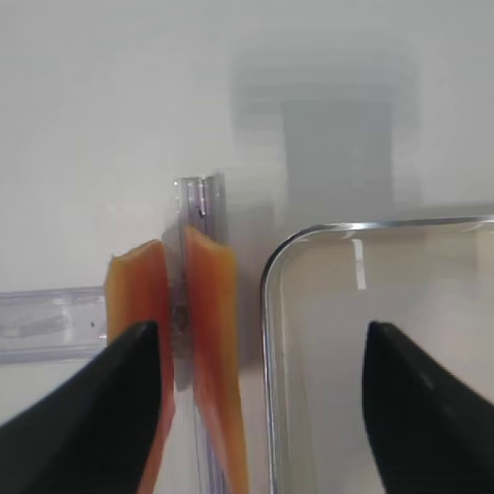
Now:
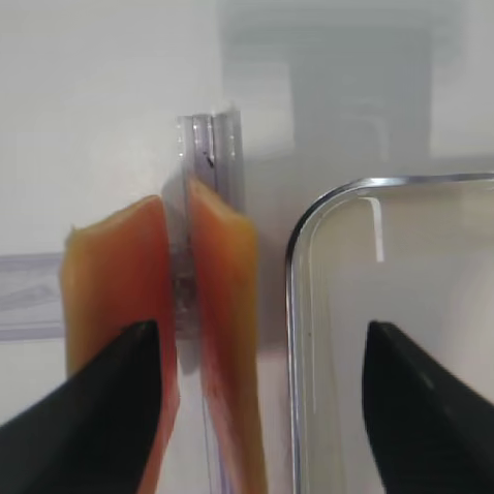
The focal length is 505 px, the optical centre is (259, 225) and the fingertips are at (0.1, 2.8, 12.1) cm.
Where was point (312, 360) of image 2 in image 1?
[285, 376]
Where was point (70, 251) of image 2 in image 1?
[110, 271]
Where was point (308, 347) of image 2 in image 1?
[281, 366]
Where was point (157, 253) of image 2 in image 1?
[160, 285]
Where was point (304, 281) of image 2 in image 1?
[277, 308]
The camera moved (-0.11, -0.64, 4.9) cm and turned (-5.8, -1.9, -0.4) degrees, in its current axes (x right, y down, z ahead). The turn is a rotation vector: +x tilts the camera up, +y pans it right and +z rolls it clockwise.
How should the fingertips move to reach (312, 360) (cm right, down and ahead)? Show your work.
In image 1: (285, 376)
Lens distortion: small
Without the rotation = (285, 376) rotated by (5.8, 1.9, 0.4) degrees = (300, 322)
Parallax in y = 322 − 360 = -38 px
Pixels from centre = 322 − 225 = 97 px
Depth = (focal length × move down − pixels from centre × move ahead) / parallax = (505 × (-0.64) − 97 × 4.9) / (-38) = (-323.2 − 475.3) / (-38) = -798.5 / (-38) = 21.0 cm
Right of the camera = (x − centre x) × depth / focal length = (312 − 259) × 21.0 / 505 = 2.2 cm
Down from the camera = (y − centre y) × depth / focal length = (360 − 225) × 21.0 / 505 = 5.6 cm
From the fingertips = (right, down, depth) − fingertips = (2.2, 5.6, 21.0) − (0.1, 2.8, 12.1) = (2.1, 2.8, 8.9) cm
Would the fingertips close on that exact spot? no
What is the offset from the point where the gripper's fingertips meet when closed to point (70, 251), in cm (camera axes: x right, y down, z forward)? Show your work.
In image 1: (110, 271)
Lens distortion: small
Without the rotation = (110, 271) rotated by (5.8, 1.9, 0.4) degrees = (128, 219)
Parallax in x = 128 − 70 = 58 px
Pixels from centre = 128 − 259 = -131 px
Depth = (focal length × move right − pixels from centre × move ahead) / parallax = (505 × (-0.11) − (-131) × 4.9) / 58 = (-55.55 − (-641.9)) / 58 = 586.35 / 58 = 10.1 cm
Right of the camera = (x − centre x) × depth / focal length = (70 − 259) × 10.1 / 505 = -3.8 cm
Down from the camera = (y − centre y) × depth / focal length = (251 − 225) × 10.1 / 505 = 0.5 cm
From the fingertips = (right, down, depth) − fingertips = (-3.8, 0.5, 10.1) − (0.1, 2.8, 12.1) = (-3.9, -2.3, -2.0) cm
Would the fingertips close on that exact spot? no
